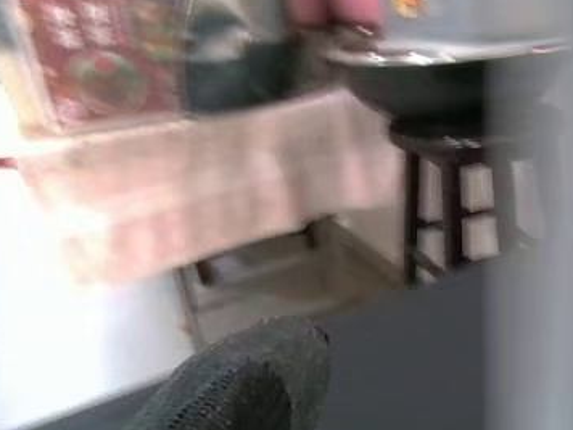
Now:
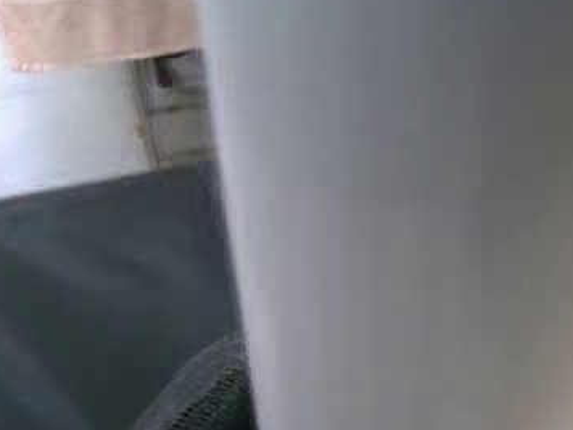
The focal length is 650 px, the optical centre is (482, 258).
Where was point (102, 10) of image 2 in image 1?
[147, 228]
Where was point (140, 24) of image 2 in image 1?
[182, 233]
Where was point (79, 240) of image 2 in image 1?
hidden
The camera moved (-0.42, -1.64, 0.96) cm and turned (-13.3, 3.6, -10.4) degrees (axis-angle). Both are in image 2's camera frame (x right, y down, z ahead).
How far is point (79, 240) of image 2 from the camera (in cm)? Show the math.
Same point in image 1: hidden, so can't triangulate
Estimated depth ≈ 34.5 cm
